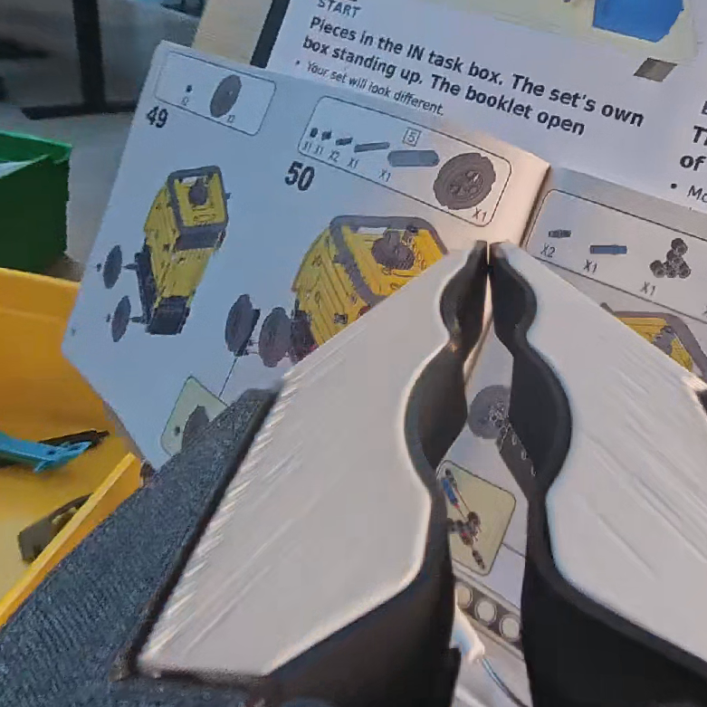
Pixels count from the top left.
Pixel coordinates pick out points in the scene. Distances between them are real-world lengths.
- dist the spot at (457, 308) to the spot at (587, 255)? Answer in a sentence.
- My estimate is 7.9 centimeters.
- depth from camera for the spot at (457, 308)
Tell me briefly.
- Roughly 11.4 centimeters from the viewpoint.
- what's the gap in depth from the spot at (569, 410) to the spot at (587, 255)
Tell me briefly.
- 8.8 centimeters.
